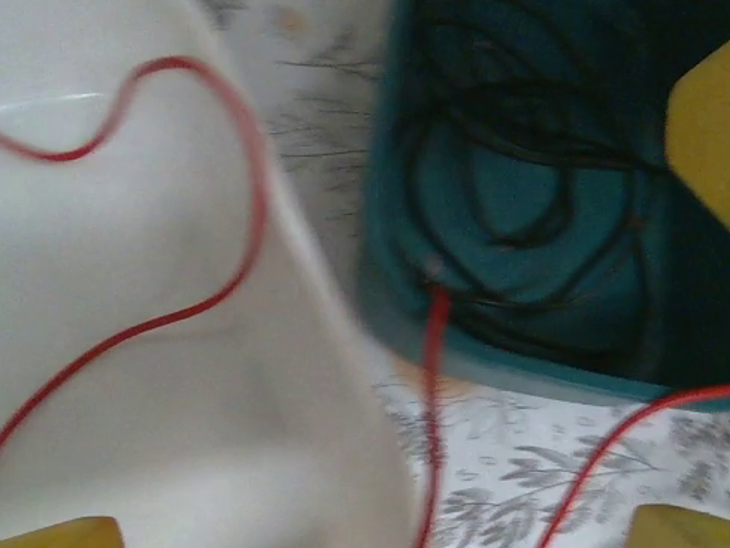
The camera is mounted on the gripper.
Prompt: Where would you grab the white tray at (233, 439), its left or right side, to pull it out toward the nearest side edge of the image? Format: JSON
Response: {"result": "left"}

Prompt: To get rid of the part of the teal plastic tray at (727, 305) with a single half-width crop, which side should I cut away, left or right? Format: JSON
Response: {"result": "right"}

